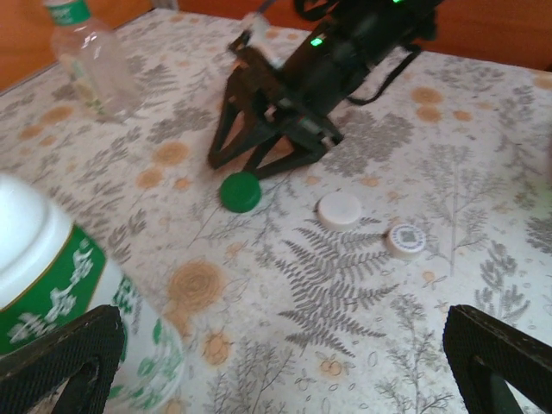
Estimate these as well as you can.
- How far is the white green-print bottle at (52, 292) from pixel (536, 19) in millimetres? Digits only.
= 630
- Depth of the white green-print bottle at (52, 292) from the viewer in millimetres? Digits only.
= 115
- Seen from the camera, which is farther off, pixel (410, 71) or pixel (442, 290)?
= pixel (410, 71)
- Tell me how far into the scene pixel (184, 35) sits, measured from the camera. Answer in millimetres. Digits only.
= 584
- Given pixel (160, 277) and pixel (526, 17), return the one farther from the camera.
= pixel (526, 17)
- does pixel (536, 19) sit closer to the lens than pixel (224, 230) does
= no
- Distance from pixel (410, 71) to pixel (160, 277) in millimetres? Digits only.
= 423
